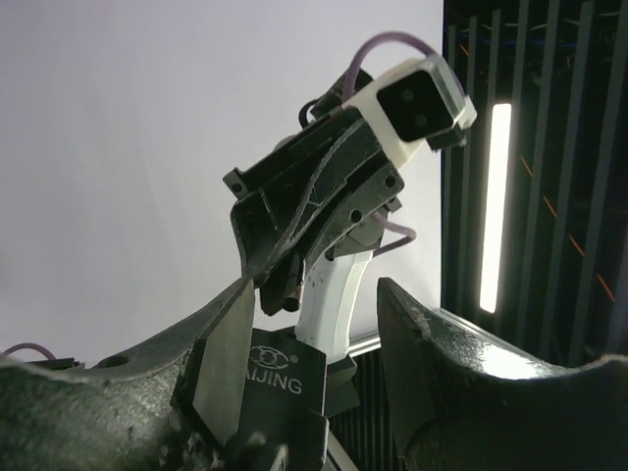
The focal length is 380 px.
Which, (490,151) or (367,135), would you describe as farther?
(490,151)

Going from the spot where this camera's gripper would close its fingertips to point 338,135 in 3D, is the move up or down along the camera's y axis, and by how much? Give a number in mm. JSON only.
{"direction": "up", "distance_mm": 78}

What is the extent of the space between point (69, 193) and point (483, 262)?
207.4cm

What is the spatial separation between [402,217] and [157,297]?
546 mm

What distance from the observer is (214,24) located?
62.8cm

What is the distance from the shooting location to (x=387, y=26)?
76.6 cm

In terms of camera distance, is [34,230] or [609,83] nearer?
[34,230]

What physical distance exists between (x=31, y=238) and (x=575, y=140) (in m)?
1.864

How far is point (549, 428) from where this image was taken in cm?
4.3

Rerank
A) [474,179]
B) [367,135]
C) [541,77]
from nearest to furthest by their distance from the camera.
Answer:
[367,135]
[541,77]
[474,179]

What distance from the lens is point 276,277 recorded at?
178mm

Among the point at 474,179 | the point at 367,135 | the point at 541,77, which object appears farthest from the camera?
the point at 474,179

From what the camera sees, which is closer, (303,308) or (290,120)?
(303,308)

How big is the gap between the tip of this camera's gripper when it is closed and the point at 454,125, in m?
0.152

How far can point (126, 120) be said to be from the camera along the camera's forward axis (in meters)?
0.605

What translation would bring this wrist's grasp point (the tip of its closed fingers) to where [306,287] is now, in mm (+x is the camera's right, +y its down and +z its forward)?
(-13, 43, 307)

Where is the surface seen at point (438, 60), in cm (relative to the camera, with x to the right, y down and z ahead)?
(7.0, -10.4, 22.6)

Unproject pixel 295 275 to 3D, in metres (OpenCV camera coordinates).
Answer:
(-0.011, 0.018, 0.175)

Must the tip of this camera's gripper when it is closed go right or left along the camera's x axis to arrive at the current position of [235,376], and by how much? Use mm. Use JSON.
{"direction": "left", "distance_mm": 23}

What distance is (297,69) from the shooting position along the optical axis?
0.707m

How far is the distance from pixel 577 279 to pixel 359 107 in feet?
6.569

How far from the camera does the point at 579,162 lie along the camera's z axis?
1.622m

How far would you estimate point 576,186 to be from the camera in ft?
5.457

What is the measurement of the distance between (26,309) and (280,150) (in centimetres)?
60.3

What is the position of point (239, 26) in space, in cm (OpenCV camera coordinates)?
(-13.6, -35.4, 64.7)

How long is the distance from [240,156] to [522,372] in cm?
68.4

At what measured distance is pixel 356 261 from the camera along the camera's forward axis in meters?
0.406
